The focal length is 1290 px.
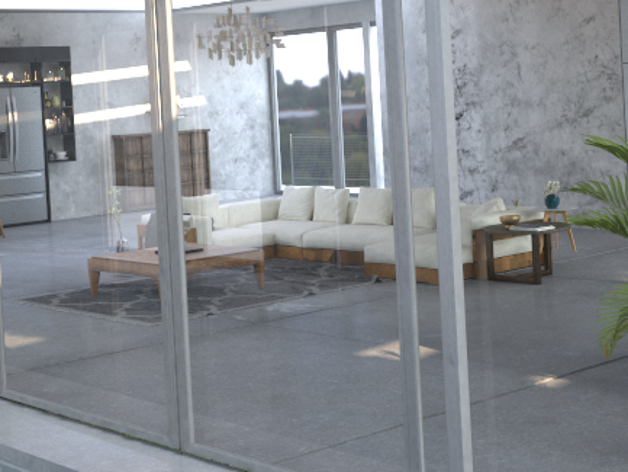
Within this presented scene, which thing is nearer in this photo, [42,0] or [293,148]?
[293,148]

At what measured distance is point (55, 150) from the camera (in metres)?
6.80

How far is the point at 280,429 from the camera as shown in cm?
558

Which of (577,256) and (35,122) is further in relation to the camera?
(35,122)

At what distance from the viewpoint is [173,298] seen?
6.09 meters

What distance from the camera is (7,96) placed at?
7150 millimetres

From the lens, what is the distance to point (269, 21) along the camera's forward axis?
5332 millimetres

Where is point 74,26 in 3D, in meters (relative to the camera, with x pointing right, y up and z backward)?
(-1.22, 1.06, -6.53)

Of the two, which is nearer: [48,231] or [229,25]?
[229,25]

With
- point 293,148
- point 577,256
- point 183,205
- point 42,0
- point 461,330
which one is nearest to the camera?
point 577,256

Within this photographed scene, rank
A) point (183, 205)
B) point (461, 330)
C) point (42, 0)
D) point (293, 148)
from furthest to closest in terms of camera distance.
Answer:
point (42, 0) → point (183, 205) → point (293, 148) → point (461, 330)

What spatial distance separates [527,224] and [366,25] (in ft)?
3.34

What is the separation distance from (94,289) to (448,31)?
278 centimetres

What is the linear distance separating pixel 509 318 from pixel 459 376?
29cm

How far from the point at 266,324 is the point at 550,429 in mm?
1494

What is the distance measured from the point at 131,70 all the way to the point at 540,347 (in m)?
2.63

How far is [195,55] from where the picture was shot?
227 inches

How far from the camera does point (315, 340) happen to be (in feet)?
17.5

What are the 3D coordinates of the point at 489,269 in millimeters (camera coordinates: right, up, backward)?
(635, -120, -4658)

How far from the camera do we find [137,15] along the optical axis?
6.08m

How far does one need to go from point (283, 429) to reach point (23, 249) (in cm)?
230

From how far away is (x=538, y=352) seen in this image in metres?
4.53

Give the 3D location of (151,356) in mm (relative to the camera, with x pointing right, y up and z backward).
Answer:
(-775, -571, -6294)
